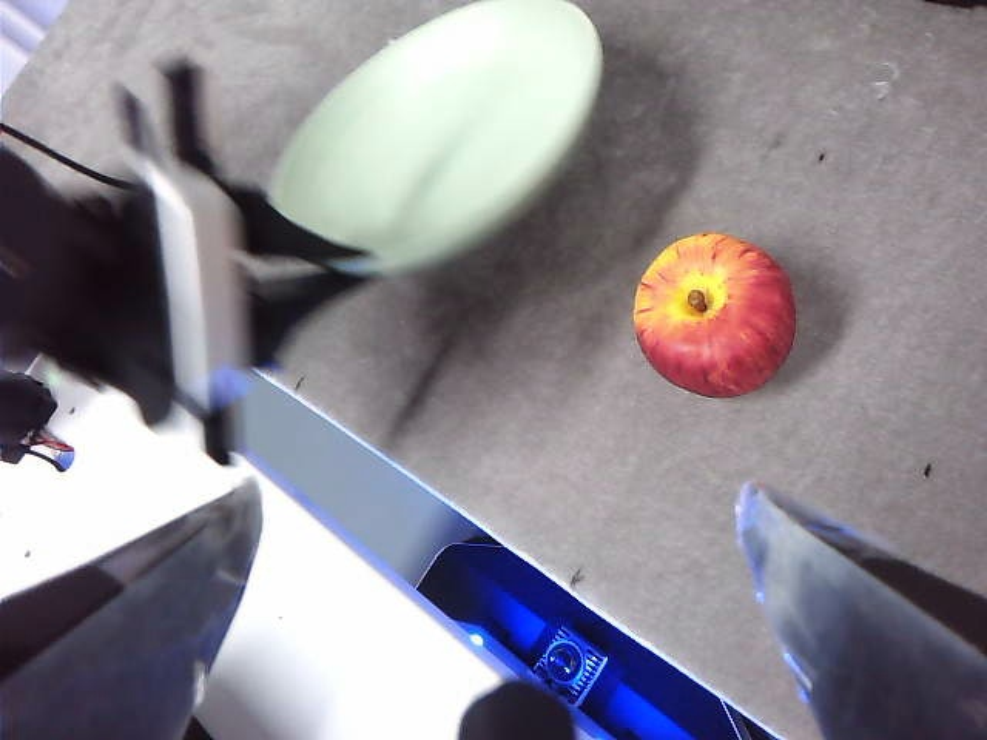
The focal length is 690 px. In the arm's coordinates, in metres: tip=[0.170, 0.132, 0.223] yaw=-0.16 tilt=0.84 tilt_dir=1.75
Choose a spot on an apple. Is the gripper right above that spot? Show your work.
Apple: at (714, 313)
Going straight down, the gripper lands at: (665, 603)
Error right in the image ≈ 0.040 m
Error up in the image ≈ 0.111 m
Image right, in the arm's axes = (cos(yaw), sin(yaw)) = (cos(-0.16), sin(-0.16)) = (0.987, -0.159)
Image up, in the arm's axes = (-sin(yaw), cos(yaw)) = (0.159, 0.987)
Move = error right · image right + error up · image up = 0.040 · (0.987, -0.159) + 0.111 · (0.159, 0.987) = (0.057, 0.103) m
Target = tip + move = (0.170, 0.132) + (0.057, 0.103) = (0.227, 0.235) m
Length of the move = √(0.057² + 0.103²) = 0.118 m
Lined up (within 0.02 m)? 0.118 ≥ 0.02, so no
